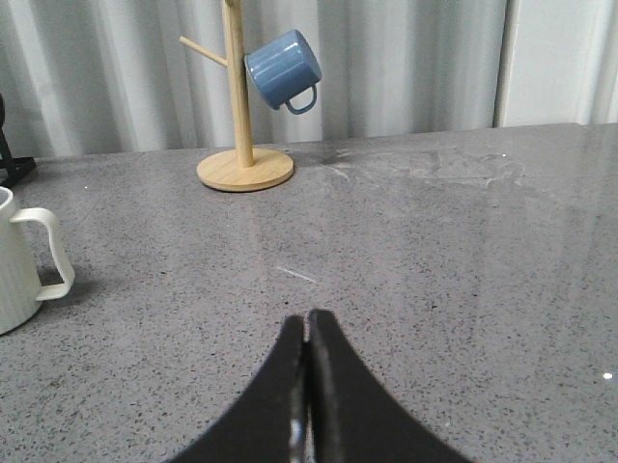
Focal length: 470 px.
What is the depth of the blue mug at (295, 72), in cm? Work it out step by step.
True size ≈ 7.7 cm
Edge pixels: (260, 92), (316, 61)
Size in pixels = √((316 - 260)² + (92 - 61)²) = 64 px
Distance = focal length × true size / size in pixels = 470 × 7.7 / 64 = 56.5 cm
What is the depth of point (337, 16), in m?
0.706
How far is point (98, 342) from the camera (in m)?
0.350
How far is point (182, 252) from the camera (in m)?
0.462
